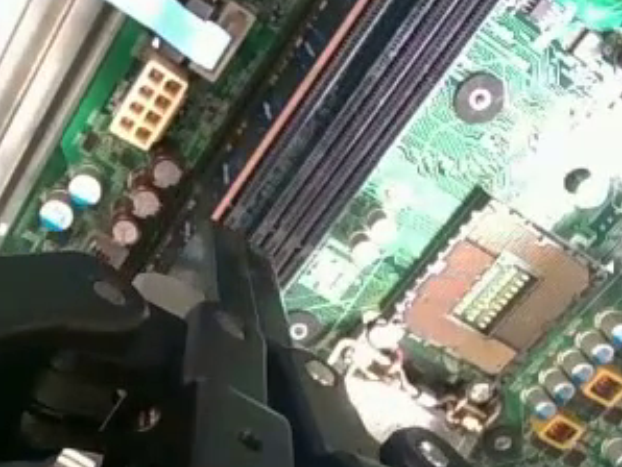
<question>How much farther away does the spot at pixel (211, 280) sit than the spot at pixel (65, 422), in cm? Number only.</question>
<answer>3.3</answer>
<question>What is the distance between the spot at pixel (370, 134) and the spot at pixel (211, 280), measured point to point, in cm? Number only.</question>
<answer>7.6</answer>
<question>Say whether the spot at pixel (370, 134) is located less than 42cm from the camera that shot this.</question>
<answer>Yes.</answer>
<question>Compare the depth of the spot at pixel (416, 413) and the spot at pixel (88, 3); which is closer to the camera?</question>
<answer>spot at pixel (88, 3)</answer>
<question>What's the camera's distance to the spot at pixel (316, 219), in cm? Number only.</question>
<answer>20.7</answer>
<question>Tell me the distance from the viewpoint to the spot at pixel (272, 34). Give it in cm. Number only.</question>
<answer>18.7</answer>
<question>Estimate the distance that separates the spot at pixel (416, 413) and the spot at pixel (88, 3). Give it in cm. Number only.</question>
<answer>13.9</answer>
